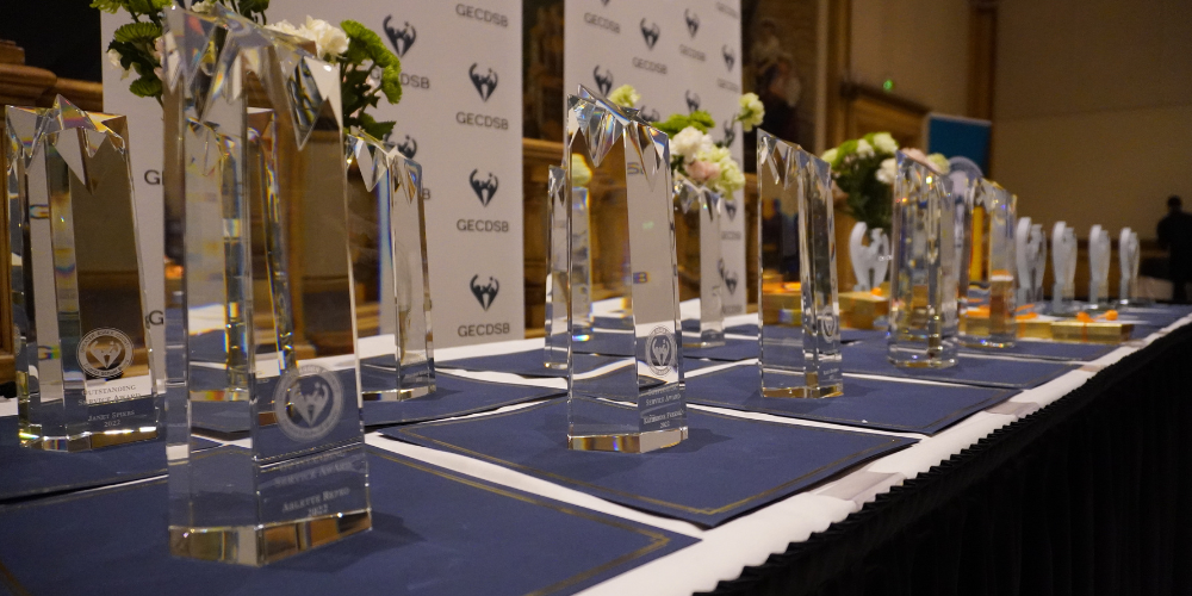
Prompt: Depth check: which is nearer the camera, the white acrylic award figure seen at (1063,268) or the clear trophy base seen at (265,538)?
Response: It's the clear trophy base.

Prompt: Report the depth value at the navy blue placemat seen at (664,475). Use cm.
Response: Depth: 55.8cm.

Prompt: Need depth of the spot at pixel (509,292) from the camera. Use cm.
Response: Roughly 229.0cm.

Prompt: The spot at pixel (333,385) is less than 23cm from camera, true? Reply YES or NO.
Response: NO

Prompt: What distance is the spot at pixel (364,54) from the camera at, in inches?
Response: About 37.0in.

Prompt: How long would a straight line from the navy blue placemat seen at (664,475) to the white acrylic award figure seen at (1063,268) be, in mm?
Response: It comes to 1454mm.

